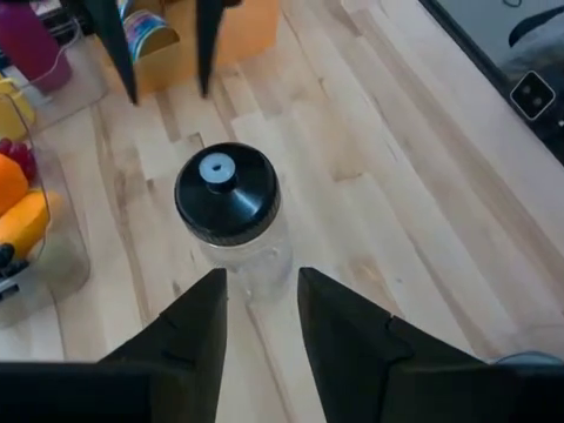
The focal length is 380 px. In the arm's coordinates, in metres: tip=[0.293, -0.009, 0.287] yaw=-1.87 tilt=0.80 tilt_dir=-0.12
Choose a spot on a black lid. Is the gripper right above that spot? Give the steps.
Black lid: pixel (228, 197)
Spot straight below the gripper: (297, 359)
Error right in the picture ~ -0.028 m
Error up in the picture ~ 0.075 m
Picture right, in the arm's axes = (cos(yaw), sin(yaw)) = (cos(-1.87), sin(-1.87)) = (-0.295, -0.956)
Picture up, in the arm's axes = (-sin(yaw), cos(yaw)) = (0.956, -0.295)
Move = error right * picture right + error up * picture up = -0.028 * (-0.295, -0.956) + 0.075 * (0.956, -0.295) = (0.080, 0.005) m
Target = tip + move = (0.293, -0.009) + (0.080, 0.005) = (0.373, -0.004) m
Distance to move = sqrt(0.080**2 + 0.005**2) = 0.080 m
Lined up (within 0.02 m)? 0.080 >= 0.02, so no
